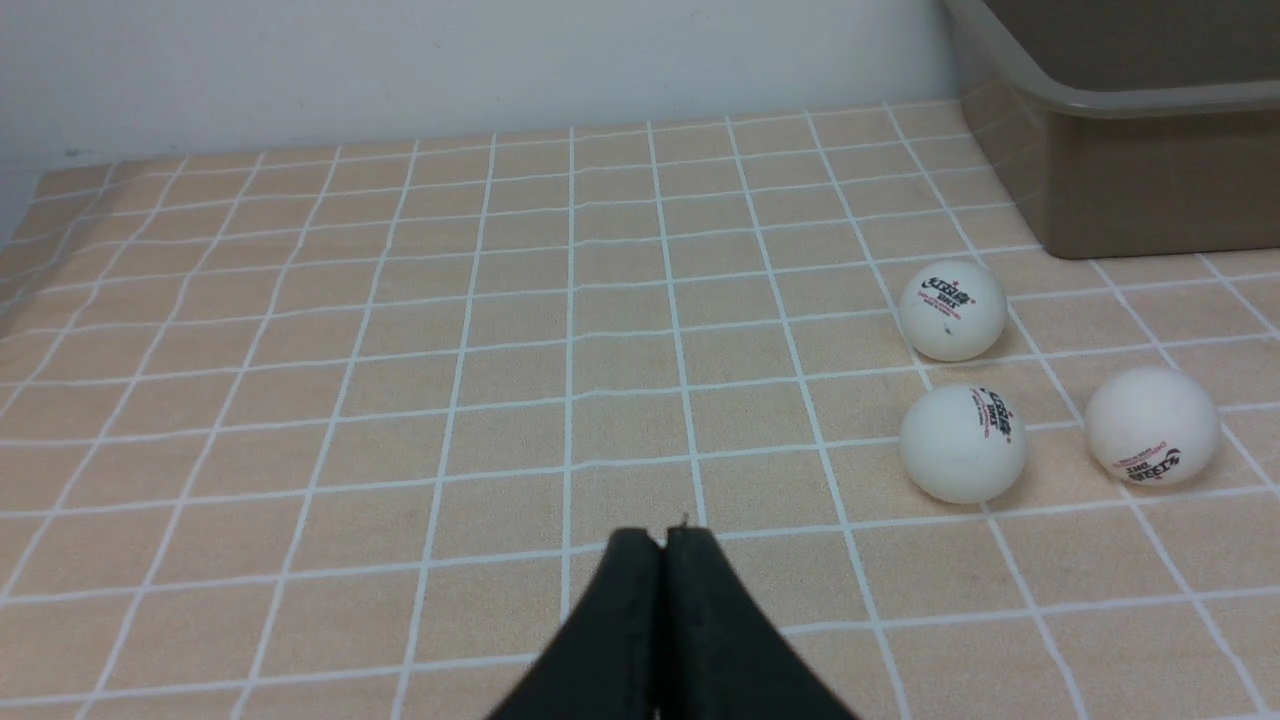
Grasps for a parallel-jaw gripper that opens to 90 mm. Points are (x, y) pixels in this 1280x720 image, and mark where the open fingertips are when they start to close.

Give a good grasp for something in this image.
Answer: [[870, 325], [1028, 349]]

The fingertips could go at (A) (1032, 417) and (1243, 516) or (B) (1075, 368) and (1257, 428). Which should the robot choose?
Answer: A

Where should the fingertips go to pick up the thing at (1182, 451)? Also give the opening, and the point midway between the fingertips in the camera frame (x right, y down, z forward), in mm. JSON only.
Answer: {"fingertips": [[1046, 423], [1240, 489]], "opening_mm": 61, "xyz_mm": [169, 29, 311]}

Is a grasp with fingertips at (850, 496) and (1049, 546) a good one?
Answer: No

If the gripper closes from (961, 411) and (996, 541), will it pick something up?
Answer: Yes

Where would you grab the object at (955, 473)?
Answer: [[865, 449], [1055, 493]]

